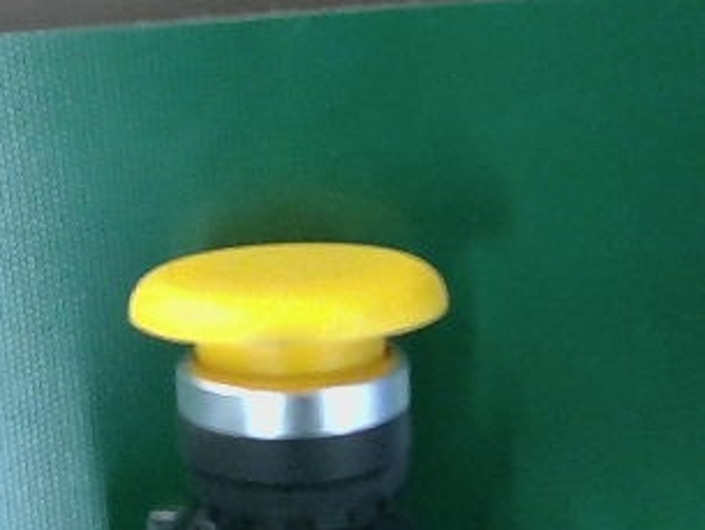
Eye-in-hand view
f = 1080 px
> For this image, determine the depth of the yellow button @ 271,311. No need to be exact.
Its depth is about 5 in.
